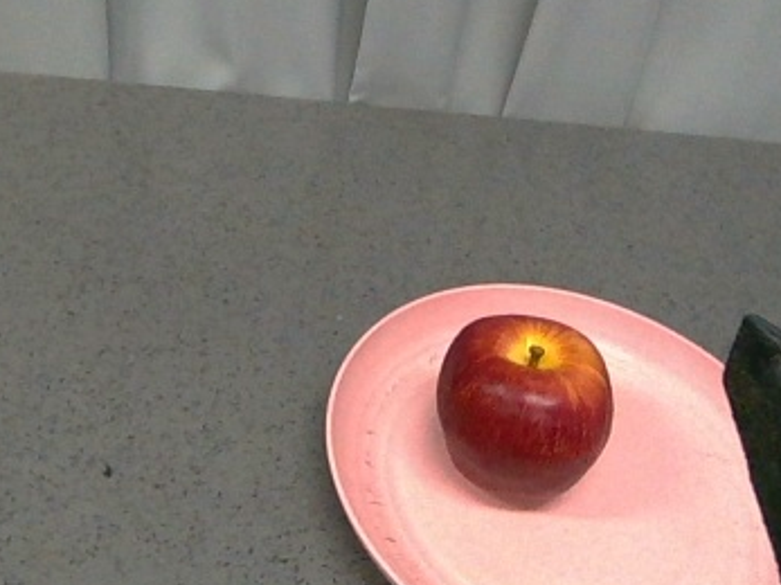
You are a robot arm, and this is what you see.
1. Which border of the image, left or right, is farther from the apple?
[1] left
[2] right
[1] left
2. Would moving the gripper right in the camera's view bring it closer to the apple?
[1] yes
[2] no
[1] yes
